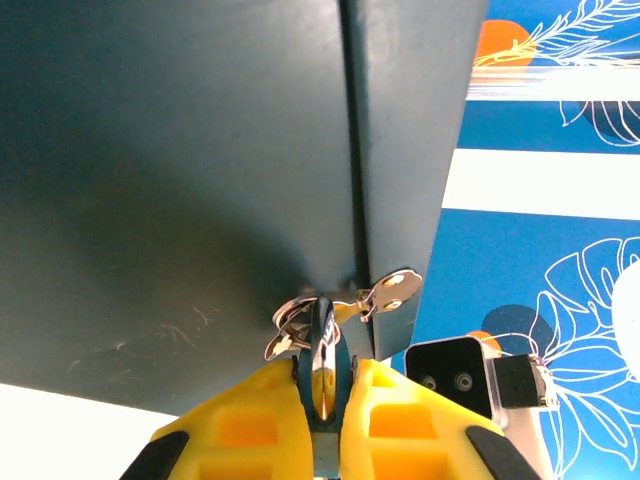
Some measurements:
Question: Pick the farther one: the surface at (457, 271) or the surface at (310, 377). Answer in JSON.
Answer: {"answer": "surface at (457, 271)"}

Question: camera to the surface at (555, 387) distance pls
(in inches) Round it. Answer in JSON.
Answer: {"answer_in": 22}

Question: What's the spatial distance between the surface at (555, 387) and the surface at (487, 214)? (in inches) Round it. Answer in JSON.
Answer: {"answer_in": 11}

